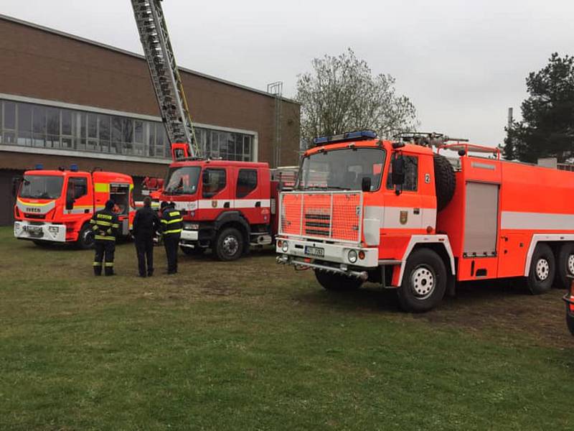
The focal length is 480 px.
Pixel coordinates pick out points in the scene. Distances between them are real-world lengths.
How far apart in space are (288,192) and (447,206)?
2.68 meters

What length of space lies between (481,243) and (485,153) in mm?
1658

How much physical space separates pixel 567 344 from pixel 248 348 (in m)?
4.14

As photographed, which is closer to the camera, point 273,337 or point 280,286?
point 273,337

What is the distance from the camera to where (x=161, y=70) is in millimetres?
18266

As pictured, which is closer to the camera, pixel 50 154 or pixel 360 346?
pixel 360 346

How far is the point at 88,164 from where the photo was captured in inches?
1099

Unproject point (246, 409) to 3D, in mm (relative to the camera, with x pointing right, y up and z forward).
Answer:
(-333, -1596, 3969)

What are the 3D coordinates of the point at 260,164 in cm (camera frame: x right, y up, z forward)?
(-75, 145, 1388)

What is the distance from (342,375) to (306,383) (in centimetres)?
47

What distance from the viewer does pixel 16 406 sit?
3.89 m

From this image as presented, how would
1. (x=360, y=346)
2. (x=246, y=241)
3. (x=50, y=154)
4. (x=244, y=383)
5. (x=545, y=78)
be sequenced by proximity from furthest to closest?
(x=545, y=78) → (x=50, y=154) → (x=246, y=241) → (x=360, y=346) → (x=244, y=383)

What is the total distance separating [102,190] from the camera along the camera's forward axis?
1527cm

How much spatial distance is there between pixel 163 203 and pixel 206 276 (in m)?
2.56

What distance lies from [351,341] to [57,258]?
32.0 feet

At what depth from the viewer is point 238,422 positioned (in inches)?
148

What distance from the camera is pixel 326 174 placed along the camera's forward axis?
7.84 meters

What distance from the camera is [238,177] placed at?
13.2 m

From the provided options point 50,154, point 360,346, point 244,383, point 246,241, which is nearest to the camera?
point 244,383

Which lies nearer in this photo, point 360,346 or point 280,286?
point 360,346

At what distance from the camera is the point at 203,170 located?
1252 centimetres

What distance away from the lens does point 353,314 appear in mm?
7457

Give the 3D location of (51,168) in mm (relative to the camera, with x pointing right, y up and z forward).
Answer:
(-12801, 2552, 26219)
